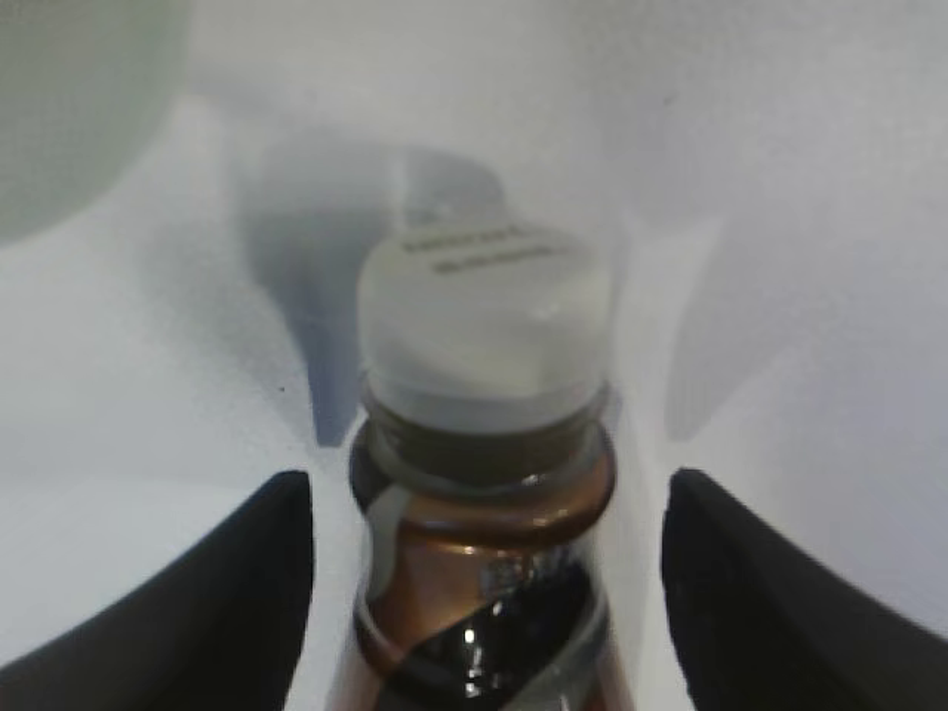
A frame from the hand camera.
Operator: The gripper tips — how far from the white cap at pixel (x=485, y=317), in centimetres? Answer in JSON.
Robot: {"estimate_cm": 5}
